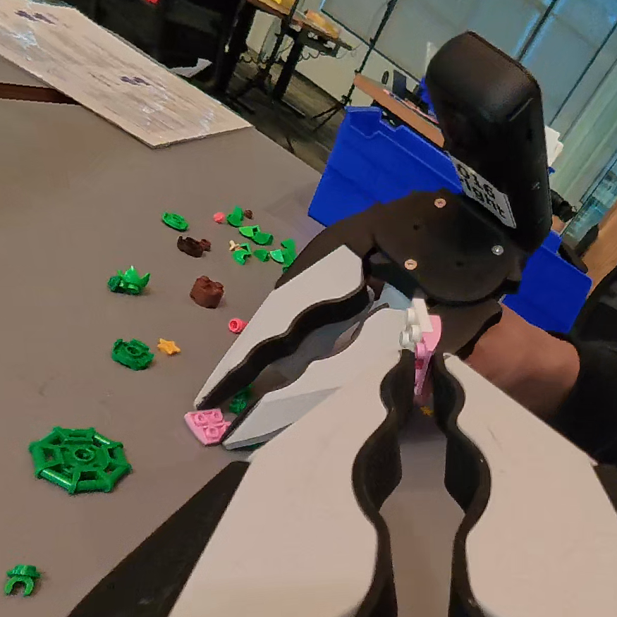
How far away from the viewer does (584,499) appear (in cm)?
7.7

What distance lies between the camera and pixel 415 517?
261mm

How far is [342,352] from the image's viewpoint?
0.248 meters

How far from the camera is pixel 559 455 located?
0.285 feet

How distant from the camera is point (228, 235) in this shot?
44.9cm

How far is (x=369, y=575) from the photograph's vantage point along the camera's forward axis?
0.070 metres

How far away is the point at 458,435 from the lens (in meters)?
0.097

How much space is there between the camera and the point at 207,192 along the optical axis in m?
0.504

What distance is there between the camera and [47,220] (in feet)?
1.137
